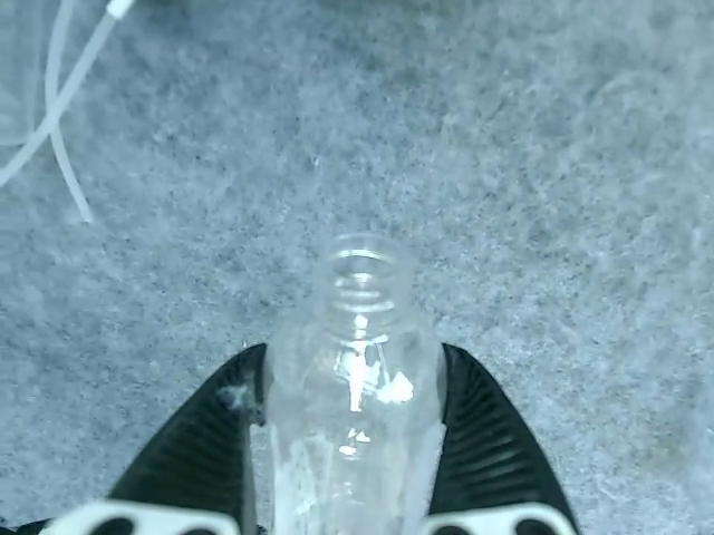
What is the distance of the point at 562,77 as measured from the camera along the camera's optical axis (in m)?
0.150

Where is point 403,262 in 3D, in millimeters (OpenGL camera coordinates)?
(12, 2, -169)

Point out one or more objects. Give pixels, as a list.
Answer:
- clear bottle [357,380]

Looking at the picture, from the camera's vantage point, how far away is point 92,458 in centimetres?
20.2

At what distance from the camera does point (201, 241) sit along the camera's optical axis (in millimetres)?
170

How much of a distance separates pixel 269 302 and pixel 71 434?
0.099 meters

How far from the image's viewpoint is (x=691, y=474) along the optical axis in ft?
0.676

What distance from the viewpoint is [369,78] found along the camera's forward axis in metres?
0.150

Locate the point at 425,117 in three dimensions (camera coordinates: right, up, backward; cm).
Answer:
(1.7, 4.6, -15.4)

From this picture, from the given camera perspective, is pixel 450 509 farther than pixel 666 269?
No

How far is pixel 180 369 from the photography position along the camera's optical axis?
0.617ft

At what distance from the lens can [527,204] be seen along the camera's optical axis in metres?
0.164

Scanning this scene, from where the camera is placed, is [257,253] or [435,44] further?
[257,253]

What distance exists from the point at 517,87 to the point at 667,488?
0.577 feet

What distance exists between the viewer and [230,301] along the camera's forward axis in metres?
0.178

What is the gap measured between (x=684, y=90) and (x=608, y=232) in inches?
1.85

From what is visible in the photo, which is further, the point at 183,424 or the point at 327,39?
the point at 327,39

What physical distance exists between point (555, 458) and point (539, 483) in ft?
0.450
